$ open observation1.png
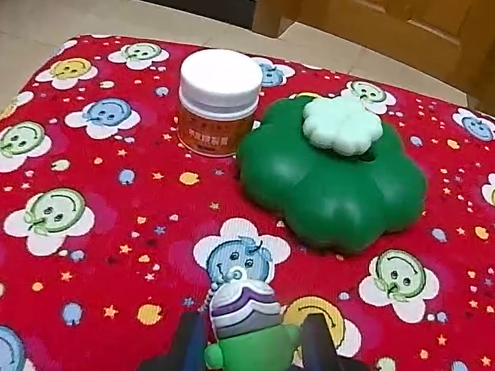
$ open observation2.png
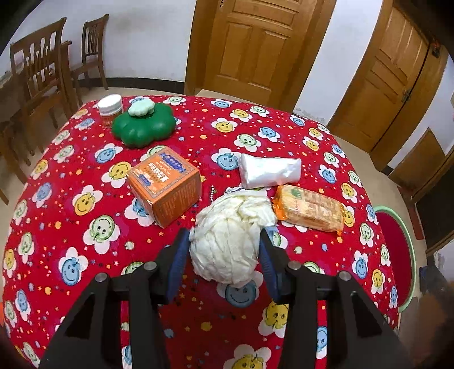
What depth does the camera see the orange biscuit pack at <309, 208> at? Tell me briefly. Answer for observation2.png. Depth: 16.5 cm.
